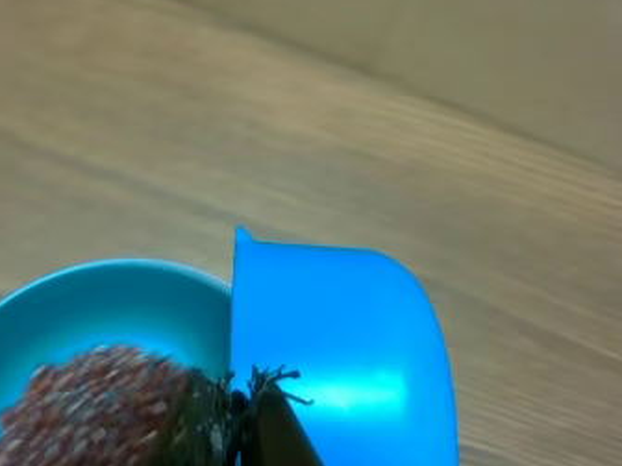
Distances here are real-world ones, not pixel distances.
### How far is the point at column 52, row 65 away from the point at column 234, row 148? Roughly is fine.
approximately 14 cm

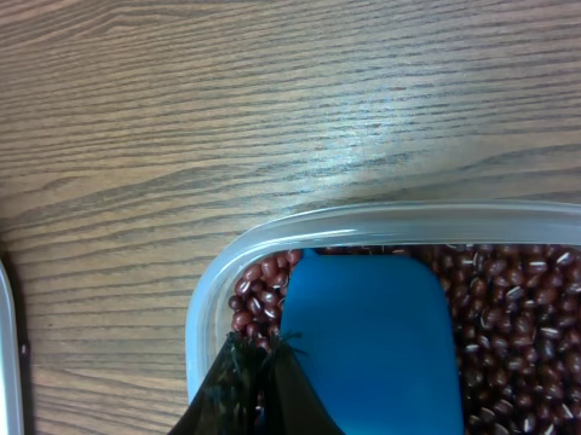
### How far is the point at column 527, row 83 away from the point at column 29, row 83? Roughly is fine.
approximately 26 cm

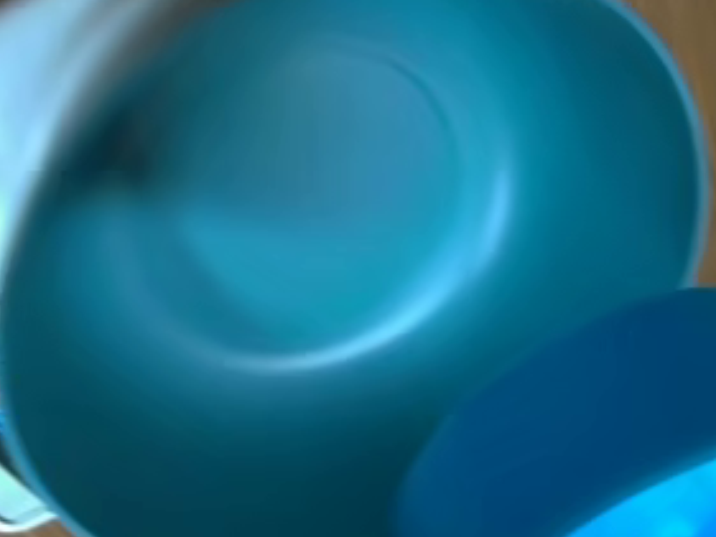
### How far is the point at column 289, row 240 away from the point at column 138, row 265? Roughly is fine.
approximately 4 cm

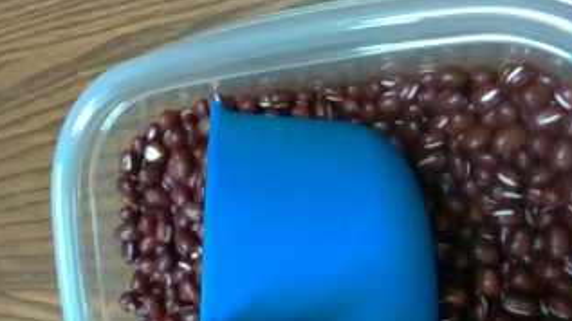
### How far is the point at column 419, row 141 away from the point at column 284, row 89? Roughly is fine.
approximately 4 cm

